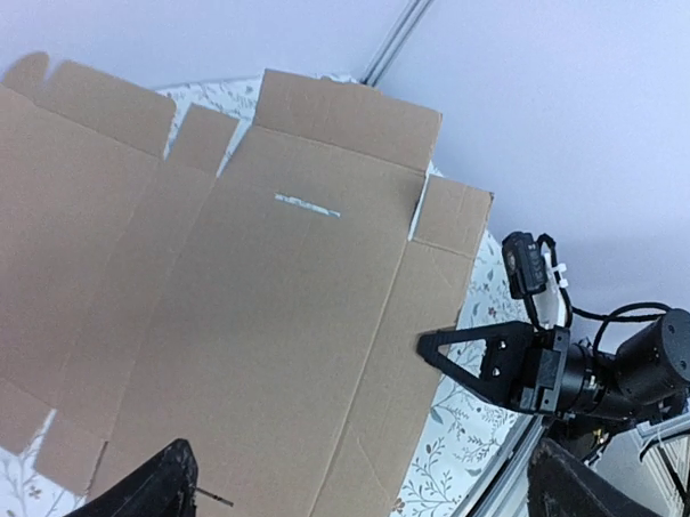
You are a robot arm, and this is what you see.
(1) If we only count the gripper's forward direction, how far is the cardboard at [240, 313] from the fingertips (metres)? Just the number.
Solution: 0.171
(2) Does the end effector need a leftward or rightward shift to align with the cardboard at [240, 313]?
Solution: left
